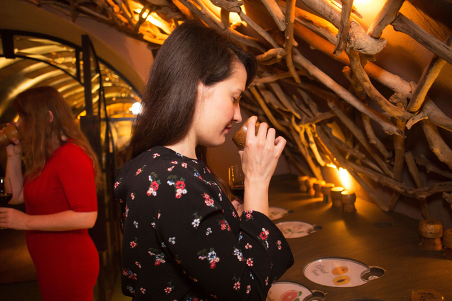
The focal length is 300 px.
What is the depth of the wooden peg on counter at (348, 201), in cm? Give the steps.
Edges: (348, 190), (348, 212)
Real span ≈ 13.7 cm
Apparent span = 212 - 190 = 22 px
Distance from the camera = focal length · real span / apparent span = 300 · 13.7 / 22 = 186.8 cm
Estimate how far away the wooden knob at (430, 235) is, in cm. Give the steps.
Edges: (430, 219), (430, 250)
Real span ≈ 12.9 cm
Apparent span = 250 - 219 = 31 px
Distance from the camera = focal length · real span / apparent span = 300 · 12.9 / 31 = 124.8 cm
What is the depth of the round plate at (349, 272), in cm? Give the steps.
Edges: (303, 269), (384, 274)
Real span ≈ 32.8 cm
Apparent span = √((384 - 303)² + (274 - 269)²) = 81 px
Distance from the camera = focal length · real span / apparent span = 300 · 32.8 / 81 = 121.5 cm
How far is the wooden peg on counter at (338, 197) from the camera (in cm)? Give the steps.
Edges: (337, 186), (335, 207)
Real span ≈ 14.0 cm
Apparent span = √((337 - 335)² + (207 - 186)²) = 21 px
Distance from the camera = focal length · real span / apparent span = 300 · 14.0 / 21 = 200.0 cm
